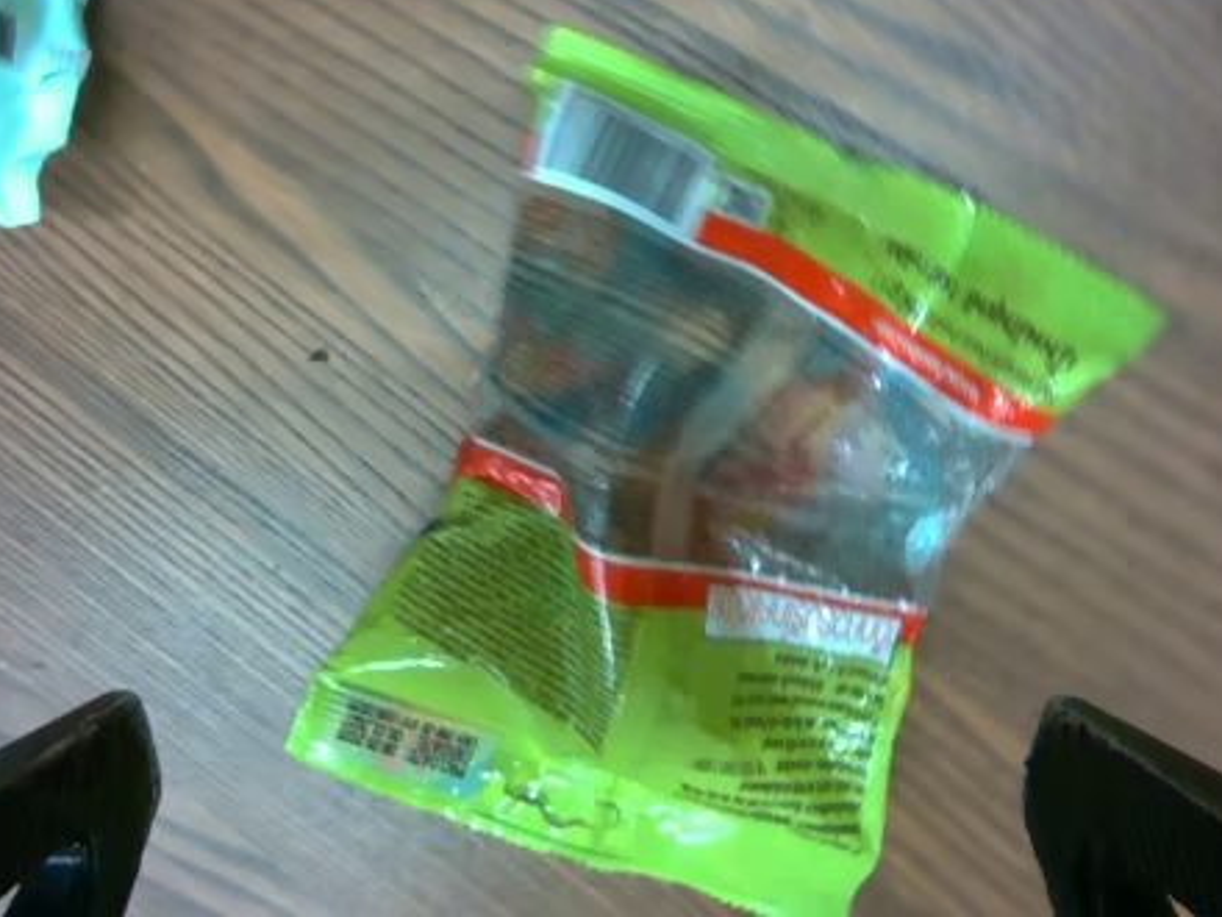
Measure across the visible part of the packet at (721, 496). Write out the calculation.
True size ≈ 16.3 cm
Edges: (571, 857), (861, 162)
Size in the image = √((861 − 571)² + (857 − 162)²) = 753 px
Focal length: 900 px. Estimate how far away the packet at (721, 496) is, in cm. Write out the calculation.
Depth = focal length × true size ÷ size in the image = 900 × 16.3 ÷ 753 = 19.5 cm
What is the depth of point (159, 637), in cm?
24.5
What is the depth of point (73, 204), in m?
0.222
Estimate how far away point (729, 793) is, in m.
0.187
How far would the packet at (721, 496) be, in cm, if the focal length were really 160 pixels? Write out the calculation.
Depth = focal length × true size ÷ size in the image = 160 × 16.3 ÷ 753 = 3.5 cm
